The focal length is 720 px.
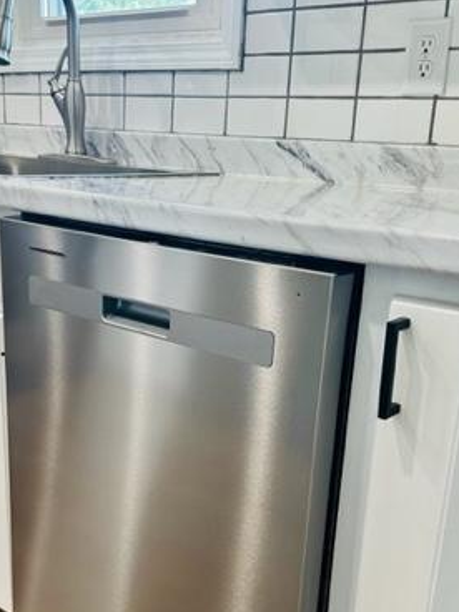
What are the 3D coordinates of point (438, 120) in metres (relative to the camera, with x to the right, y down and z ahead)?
(0.34, -0.30, 1.24)

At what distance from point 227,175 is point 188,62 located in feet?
0.85

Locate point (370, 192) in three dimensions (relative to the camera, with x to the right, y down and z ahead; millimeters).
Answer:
(221, -177, 1181)

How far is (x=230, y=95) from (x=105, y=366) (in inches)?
29.5

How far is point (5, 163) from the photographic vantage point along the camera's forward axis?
1.86m

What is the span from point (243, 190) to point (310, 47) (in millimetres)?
384

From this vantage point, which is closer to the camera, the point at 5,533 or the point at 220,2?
the point at 5,533

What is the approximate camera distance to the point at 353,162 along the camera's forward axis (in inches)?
52.3

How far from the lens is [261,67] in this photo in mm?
1435

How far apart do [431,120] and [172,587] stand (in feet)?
2.80

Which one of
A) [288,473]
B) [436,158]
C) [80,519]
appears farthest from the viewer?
[436,158]

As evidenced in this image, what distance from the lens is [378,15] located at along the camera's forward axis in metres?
1.29

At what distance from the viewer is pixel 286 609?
2.66 feet

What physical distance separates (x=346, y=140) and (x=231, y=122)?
0.26 m

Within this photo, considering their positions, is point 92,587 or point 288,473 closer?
point 288,473

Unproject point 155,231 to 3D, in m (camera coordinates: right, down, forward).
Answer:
(-0.09, -0.09, 0.90)

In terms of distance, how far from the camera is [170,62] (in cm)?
155

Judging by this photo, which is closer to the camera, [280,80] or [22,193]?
[22,193]

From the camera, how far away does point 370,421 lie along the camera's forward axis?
2.49ft

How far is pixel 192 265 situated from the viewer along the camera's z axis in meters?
0.83

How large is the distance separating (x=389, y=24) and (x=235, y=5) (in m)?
0.32

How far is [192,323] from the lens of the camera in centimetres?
84

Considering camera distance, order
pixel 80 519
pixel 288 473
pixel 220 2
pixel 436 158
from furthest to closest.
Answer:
pixel 220 2
pixel 436 158
pixel 80 519
pixel 288 473
